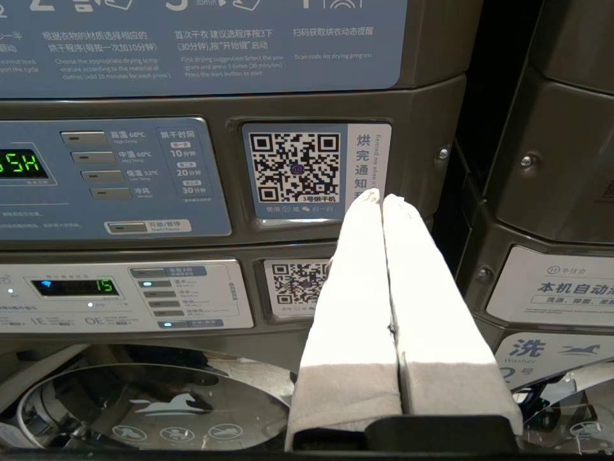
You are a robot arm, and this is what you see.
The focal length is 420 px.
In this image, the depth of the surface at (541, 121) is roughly 28.7 cm.
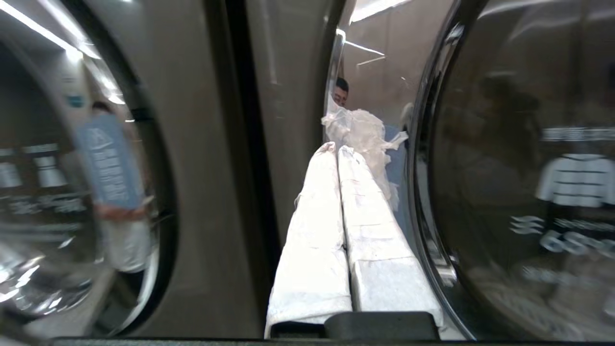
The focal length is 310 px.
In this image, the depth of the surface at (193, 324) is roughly 38.2 cm.
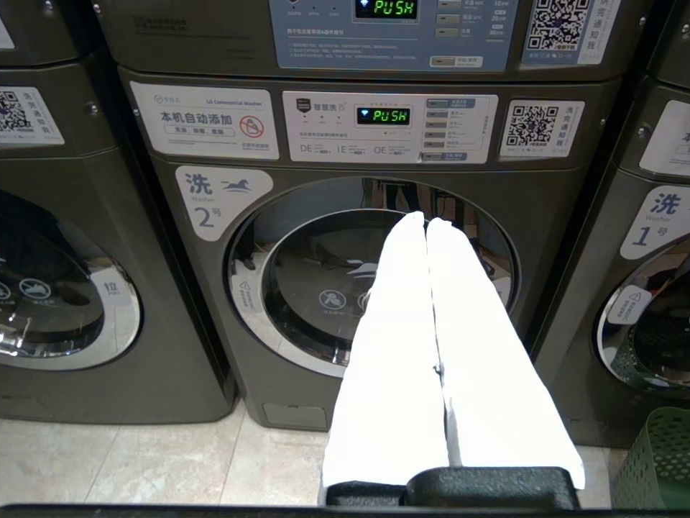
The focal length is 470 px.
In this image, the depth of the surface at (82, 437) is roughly 132.2 cm.
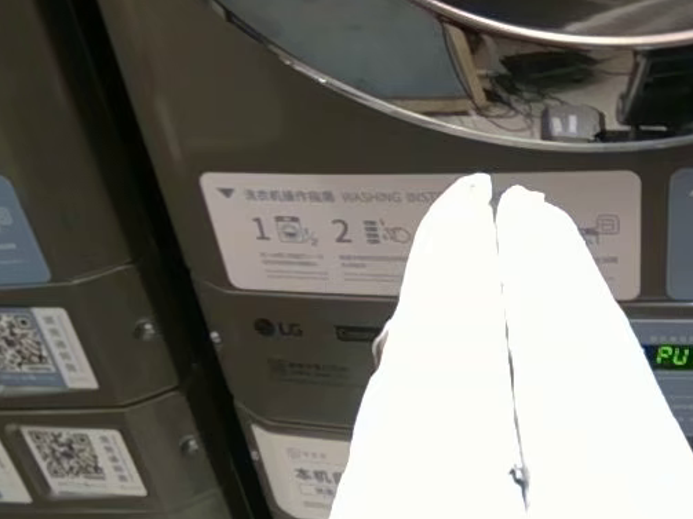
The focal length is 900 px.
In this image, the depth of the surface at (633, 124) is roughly 47.8 cm.
